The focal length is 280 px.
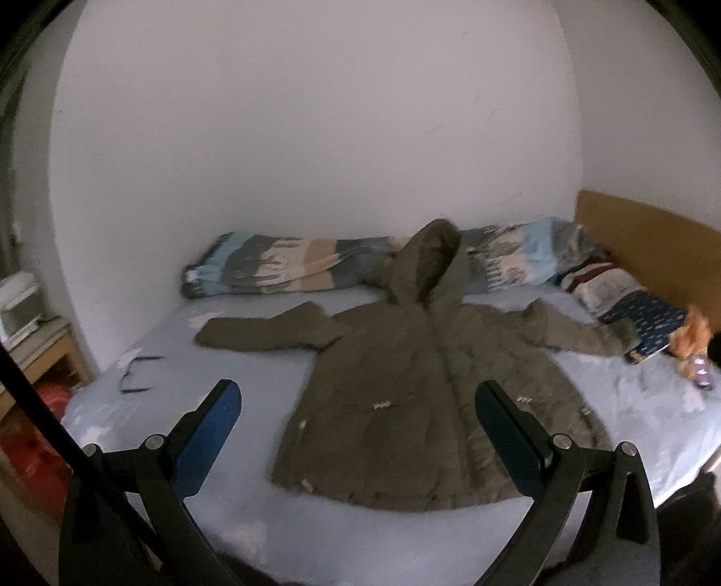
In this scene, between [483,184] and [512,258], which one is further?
[483,184]

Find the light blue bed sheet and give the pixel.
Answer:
(225, 451)

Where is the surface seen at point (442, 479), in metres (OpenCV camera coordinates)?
(0.110, 0.236, 0.302)

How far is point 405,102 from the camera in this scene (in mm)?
1096

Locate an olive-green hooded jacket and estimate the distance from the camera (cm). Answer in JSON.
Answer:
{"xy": [406, 388], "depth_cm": 47.4}

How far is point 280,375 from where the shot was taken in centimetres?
59.7

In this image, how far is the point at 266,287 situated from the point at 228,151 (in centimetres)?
83.9

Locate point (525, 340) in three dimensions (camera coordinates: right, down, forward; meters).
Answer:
(0.383, 0.090, 0.558)

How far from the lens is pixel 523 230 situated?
37.13 inches

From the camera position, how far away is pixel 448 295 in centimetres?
76.3

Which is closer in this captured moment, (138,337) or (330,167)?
(138,337)

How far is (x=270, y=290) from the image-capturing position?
101.6 cm

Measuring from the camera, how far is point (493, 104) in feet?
3.370

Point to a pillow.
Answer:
(631,307)

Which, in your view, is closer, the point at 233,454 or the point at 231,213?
the point at 233,454

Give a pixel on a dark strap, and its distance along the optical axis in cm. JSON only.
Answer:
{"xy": [137, 390], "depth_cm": 52.6}

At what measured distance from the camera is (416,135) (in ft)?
3.835

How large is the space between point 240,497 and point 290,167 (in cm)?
141.4

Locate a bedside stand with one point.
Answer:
(36, 343)

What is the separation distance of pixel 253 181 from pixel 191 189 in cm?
44.2

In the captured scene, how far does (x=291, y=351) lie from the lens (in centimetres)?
68.3

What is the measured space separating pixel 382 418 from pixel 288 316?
0.413 metres

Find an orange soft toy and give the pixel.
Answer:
[694, 338]
